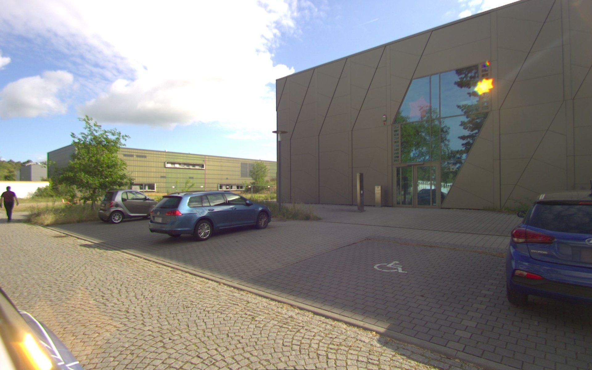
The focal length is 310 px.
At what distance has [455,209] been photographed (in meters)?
16.2

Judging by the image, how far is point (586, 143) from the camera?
43.2 ft

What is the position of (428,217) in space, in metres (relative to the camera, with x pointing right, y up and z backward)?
(5.90, -1.40, -13.24)

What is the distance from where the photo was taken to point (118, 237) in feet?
34.5

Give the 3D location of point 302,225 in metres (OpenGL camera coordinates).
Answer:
(0.42, -1.55, -11.80)

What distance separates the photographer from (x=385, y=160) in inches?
748

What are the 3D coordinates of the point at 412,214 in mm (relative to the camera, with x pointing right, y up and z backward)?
(5734, -1391, -14585)

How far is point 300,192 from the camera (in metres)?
23.4

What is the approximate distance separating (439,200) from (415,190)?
1.39 meters

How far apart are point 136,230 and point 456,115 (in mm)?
16356

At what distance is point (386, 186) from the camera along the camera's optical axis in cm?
1892

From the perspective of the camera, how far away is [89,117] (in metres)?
17.3

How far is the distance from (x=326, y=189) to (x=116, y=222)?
43.0ft

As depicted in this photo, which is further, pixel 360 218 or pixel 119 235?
pixel 360 218

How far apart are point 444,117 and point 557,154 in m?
5.20

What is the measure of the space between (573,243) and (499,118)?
562 inches

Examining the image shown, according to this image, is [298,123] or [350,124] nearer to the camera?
[350,124]

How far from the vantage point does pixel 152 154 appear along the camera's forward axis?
71512 millimetres

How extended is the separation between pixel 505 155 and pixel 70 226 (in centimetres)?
2074

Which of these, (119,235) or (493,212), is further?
(493,212)

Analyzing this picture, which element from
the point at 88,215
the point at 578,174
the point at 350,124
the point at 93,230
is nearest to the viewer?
the point at 93,230

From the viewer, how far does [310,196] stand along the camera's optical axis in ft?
74.7

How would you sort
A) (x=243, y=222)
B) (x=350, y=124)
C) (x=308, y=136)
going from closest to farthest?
(x=243, y=222)
(x=350, y=124)
(x=308, y=136)
